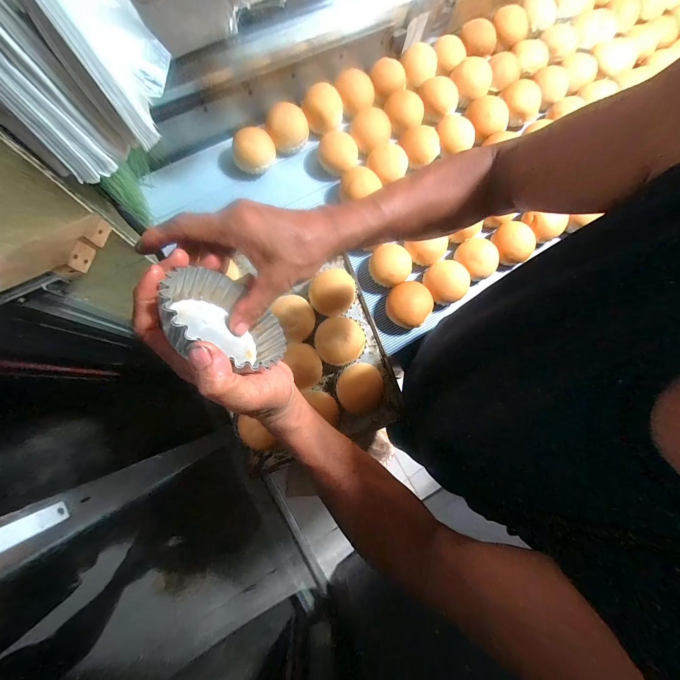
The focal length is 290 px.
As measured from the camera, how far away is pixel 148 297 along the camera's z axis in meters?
0.20

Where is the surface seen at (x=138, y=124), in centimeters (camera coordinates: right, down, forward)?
(-25.4, -27.2, 36.8)

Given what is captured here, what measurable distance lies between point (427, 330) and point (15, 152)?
2.134 ft

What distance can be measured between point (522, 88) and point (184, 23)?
2.195ft

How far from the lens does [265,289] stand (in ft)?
0.82

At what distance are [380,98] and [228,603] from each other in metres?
1.65

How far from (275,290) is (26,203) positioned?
38.9cm

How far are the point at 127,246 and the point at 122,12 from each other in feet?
1.01

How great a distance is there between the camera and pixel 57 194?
383 mm

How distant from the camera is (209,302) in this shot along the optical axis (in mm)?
259

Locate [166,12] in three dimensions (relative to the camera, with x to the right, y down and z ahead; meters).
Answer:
(-0.267, -0.505, 0.450)

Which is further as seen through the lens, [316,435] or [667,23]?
[667,23]

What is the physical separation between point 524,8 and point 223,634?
80.43 inches

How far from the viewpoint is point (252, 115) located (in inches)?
25.31

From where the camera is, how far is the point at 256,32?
21.30 inches

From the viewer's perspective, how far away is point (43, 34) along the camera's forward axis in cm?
27.6

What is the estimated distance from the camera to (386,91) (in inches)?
25.79

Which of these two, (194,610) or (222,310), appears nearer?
(222,310)

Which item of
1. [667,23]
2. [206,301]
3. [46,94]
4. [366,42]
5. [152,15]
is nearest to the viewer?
[206,301]

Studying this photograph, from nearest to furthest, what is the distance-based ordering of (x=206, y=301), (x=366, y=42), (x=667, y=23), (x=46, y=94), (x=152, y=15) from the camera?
(x=206, y=301), (x=46, y=94), (x=152, y=15), (x=366, y=42), (x=667, y=23)

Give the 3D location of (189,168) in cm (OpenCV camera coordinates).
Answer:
(-32.6, -37.1, 63.1)

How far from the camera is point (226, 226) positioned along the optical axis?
22.4 cm

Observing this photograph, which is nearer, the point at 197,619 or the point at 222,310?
the point at 222,310
